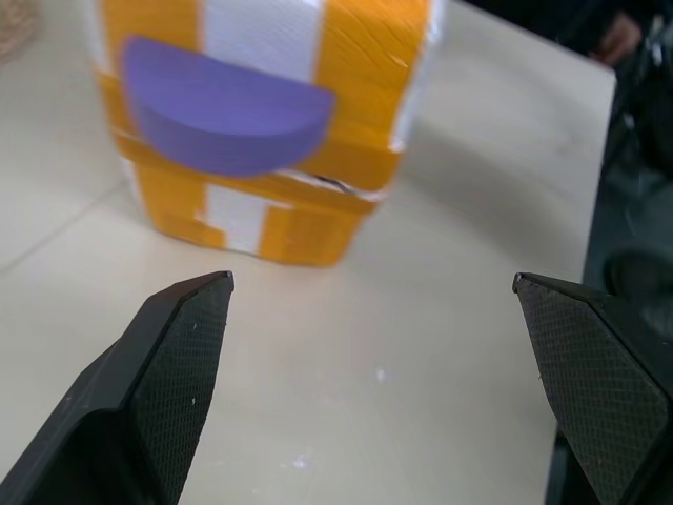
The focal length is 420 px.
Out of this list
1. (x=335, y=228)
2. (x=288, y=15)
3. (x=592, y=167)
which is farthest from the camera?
(x=592, y=167)

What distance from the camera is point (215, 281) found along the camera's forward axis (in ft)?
0.30

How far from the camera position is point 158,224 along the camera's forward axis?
1.008 ft

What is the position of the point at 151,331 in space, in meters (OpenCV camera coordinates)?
(-0.030, 0.012, 0.067)

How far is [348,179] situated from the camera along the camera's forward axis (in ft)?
0.78

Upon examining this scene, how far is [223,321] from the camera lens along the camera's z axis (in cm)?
9.6

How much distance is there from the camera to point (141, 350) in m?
0.06

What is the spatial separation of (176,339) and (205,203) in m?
0.22

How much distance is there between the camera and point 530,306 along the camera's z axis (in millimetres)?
94

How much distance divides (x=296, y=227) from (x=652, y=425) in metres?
0.24

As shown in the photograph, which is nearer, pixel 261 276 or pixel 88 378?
pixel 88 378

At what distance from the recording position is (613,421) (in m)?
0.07

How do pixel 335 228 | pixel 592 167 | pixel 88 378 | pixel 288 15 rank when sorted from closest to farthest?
1. pixel 88 378
2. pixel 288 15
3. pixel 335 228
4. pixel 592 167

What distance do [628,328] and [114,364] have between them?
8.2 cm

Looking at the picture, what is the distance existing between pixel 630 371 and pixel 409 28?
14.5 cm

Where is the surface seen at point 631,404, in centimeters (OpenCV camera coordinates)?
(4.5, 2.3, 6.3)

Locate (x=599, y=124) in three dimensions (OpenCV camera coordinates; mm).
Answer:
(380, -188, 589)

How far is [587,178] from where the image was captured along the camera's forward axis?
0.50 meters

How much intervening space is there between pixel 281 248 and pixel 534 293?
9.15 inches

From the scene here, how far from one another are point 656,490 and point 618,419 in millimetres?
10

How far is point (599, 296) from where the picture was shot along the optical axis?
7.6cm

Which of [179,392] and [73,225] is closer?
[179,392]

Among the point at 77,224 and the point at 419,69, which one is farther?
the point at 77,224
